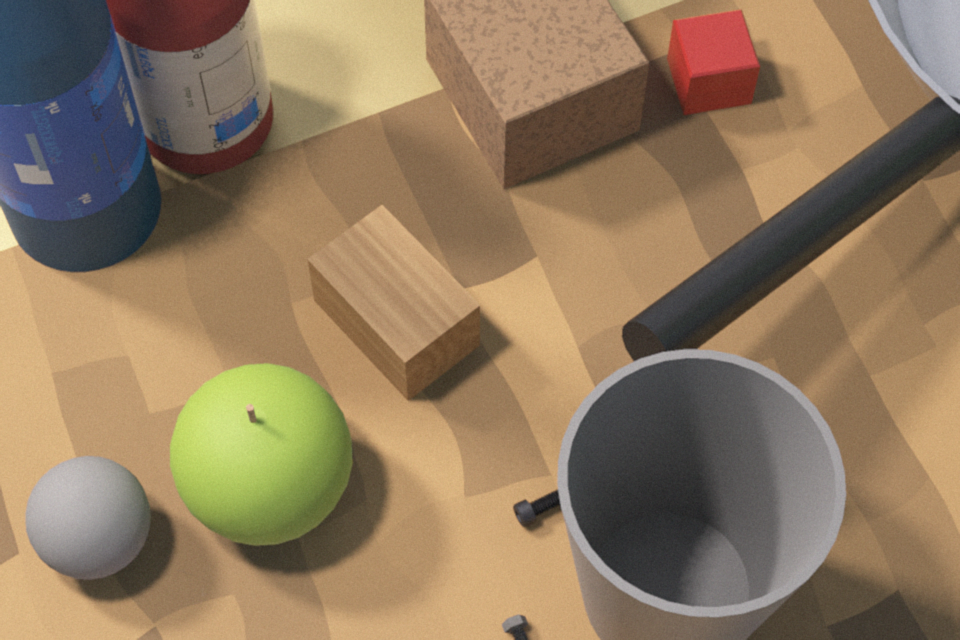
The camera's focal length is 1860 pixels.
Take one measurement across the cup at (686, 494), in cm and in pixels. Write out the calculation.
Real size ≈ 8.7 cm
Edges: (559, 494), (845, 494)
Size in the image = 845 - 559 = 286 px
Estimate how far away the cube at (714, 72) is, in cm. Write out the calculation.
Real size ≈ 3.8 cm
Edges: (705, 15), (721, 108)
Size in the image = √((721 - 705)² + (108 - 15)²) = 94 px
Depth = focal length × real size / size in the image = 1860 × 3.8 / 94 = 75.2 cm
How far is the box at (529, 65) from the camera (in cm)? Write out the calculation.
Real size ≈ 7.7 cm
Edges: (451, 100), (624, 25)
Size in the image = √((624 - 451)² + (100 - 25)²) = 189 px
Depth = focal length × real size / size in the image = 1860 × 7.7 / 189 = 75.8 cm
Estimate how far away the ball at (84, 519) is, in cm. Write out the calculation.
Real size ≈ 4.2 cm
Edges: (43, 561), (131, 474)
Size in the image = √((131 - 43)² + (561 - 474)²) = 124 px
Depth = focal length × real size / size in the image = 1860 × 4.2 / 124 = 63.0 cm
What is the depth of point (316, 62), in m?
0.766
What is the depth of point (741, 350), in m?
0.703
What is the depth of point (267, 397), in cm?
63.1
